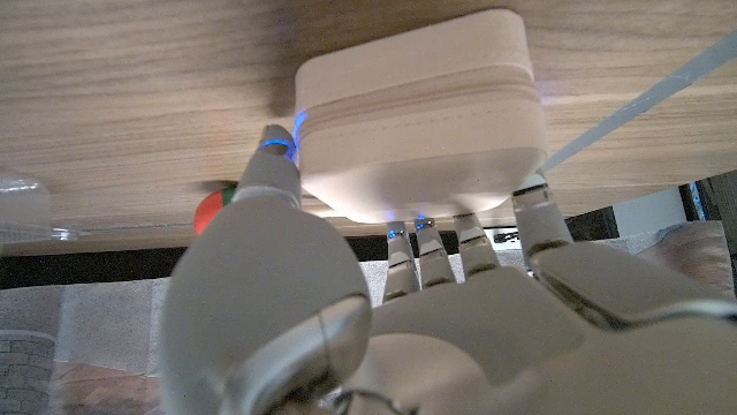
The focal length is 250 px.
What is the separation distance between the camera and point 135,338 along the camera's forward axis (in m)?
0.58

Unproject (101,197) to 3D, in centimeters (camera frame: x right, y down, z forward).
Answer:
(-27.4, -2.1, 26.1)

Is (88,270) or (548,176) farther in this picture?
(88,270)

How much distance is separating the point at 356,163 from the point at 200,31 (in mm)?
73

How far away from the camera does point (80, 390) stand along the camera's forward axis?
56.8 cm

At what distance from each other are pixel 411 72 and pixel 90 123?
179 mm

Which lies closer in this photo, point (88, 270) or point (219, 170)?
point (219, 170)

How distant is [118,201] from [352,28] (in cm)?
32.5

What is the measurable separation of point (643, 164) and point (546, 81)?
202 millimetres

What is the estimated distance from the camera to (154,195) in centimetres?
26.4

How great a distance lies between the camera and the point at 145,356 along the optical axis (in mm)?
570

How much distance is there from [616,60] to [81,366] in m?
0.96

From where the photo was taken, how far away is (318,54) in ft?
0.33

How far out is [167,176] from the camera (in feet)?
0.71

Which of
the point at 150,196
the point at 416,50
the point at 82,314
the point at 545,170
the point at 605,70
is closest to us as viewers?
the point at 416,50

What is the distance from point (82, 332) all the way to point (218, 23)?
0.84 m

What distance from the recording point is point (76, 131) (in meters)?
0.15

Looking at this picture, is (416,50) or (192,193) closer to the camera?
(416,50)

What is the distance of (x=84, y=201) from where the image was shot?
10.61 inches

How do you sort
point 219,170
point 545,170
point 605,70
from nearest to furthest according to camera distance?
point 605,70 < point 219,170 < point 545,170

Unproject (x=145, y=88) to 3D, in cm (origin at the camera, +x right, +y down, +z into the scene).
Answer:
(-10.4, -5.6, 11.8)

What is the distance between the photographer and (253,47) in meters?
0.10

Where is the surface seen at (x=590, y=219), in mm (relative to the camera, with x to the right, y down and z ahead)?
(508, -1, 588)
